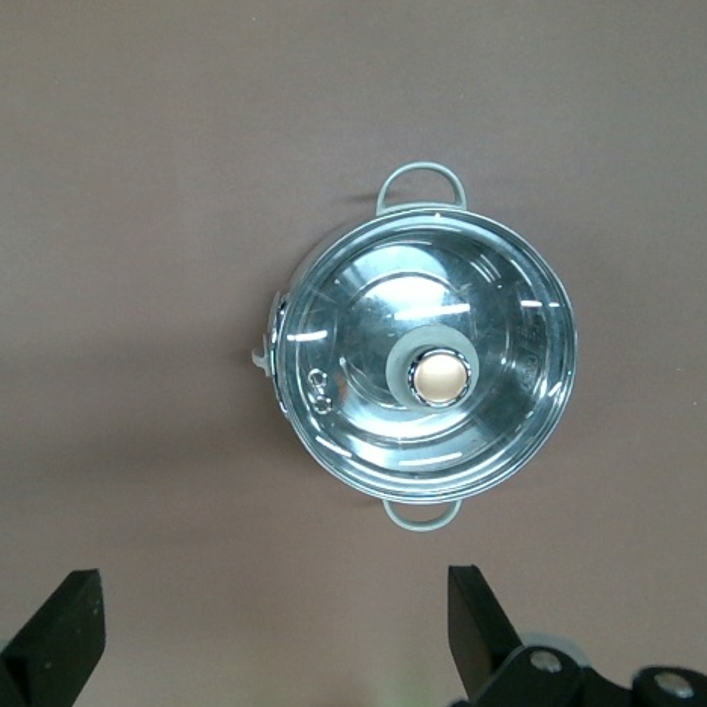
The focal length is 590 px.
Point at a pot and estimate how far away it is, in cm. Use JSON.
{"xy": [417, 358], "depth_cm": 41.9}
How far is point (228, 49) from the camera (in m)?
0.542
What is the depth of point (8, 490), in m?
0.625
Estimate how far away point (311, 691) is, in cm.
67.2
